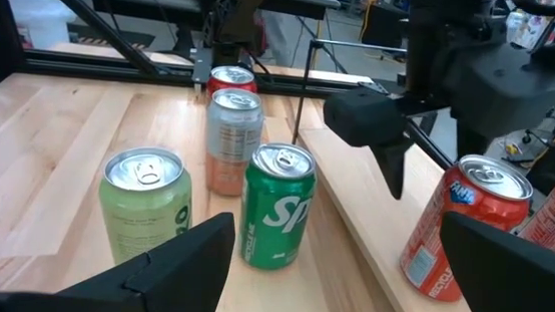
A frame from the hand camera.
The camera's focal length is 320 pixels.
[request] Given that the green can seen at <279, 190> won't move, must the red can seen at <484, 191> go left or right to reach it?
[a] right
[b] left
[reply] b
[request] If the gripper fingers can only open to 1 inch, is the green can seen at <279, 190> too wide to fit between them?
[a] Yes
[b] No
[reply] a
